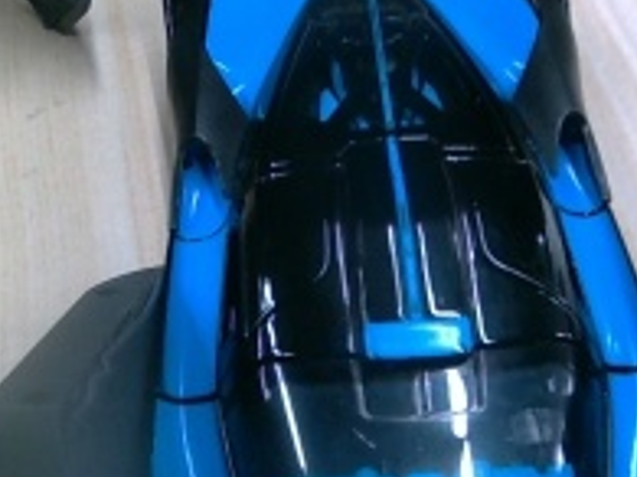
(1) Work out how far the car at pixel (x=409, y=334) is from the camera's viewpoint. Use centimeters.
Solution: 7.7 centimeters
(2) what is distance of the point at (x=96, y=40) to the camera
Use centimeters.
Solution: 15.6 centimeters
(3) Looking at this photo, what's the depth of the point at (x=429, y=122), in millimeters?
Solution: 91 millimeters
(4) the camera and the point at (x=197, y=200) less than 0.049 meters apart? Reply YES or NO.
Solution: NO
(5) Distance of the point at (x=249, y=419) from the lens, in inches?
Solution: 3.0 inches
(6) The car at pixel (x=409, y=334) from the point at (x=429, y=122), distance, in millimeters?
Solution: 29 millimeters
